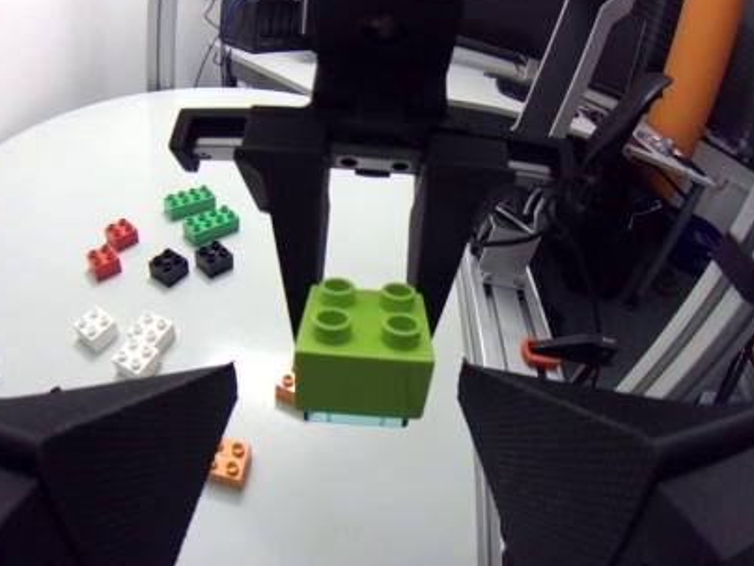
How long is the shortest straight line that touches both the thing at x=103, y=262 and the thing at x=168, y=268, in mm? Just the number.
37
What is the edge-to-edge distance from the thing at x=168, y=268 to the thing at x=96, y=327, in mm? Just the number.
74
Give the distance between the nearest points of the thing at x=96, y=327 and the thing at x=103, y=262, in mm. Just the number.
63
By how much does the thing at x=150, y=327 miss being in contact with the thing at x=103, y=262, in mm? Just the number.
93
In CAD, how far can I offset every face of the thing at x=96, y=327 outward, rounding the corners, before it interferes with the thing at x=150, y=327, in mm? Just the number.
20
